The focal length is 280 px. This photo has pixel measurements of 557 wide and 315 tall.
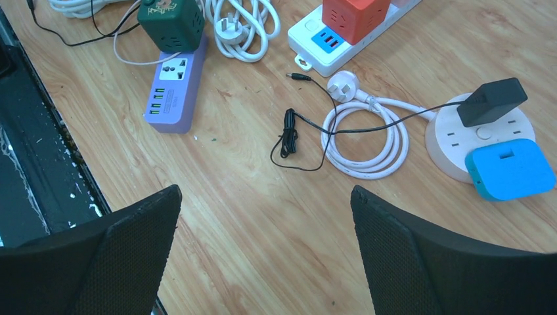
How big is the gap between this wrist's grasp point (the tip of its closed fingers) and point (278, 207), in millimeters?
186

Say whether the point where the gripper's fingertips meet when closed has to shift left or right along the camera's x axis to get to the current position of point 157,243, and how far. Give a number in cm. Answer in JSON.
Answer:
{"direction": "left", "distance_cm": 4.5}

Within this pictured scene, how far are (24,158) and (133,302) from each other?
16.22 inches

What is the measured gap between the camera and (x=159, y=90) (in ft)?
1.186

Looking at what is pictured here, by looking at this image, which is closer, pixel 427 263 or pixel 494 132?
pixel 427 263

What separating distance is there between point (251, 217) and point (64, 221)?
23.9cm

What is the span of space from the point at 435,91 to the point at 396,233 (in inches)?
12.83

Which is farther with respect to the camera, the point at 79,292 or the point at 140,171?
the point at 140,171

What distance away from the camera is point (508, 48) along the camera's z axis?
362 mm

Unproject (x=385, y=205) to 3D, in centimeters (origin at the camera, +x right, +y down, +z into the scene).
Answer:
(4.4, 2.0, 11.4)

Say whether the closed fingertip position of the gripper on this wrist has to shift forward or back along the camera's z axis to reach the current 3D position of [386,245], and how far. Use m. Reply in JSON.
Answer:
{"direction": "back", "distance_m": 0.048}

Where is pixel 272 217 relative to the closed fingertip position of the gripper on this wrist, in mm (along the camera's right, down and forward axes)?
(2, 52, 179)

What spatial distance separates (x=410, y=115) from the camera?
0.338 metres

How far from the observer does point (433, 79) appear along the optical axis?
36.0 centimetres

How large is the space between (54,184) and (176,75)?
0.216 meters

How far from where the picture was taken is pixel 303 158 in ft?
1.133

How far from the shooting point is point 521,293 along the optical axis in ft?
0.163

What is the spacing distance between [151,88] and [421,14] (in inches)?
15.04

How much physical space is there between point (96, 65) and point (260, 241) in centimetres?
35.9

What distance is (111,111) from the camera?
395 mm

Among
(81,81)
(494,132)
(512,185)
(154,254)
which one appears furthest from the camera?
(81,81)

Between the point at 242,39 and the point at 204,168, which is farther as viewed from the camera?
the point at 242,39

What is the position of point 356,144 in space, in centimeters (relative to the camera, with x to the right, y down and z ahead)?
(9.8, -1.4, 34.4)

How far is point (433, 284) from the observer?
0.232 ft

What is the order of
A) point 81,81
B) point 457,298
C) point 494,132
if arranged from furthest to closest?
point 81,81 → point 494,132 → point 457,298

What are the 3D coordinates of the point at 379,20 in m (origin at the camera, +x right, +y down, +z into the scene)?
(0.128, -0.167, 0.346)

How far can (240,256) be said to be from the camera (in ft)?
1.042
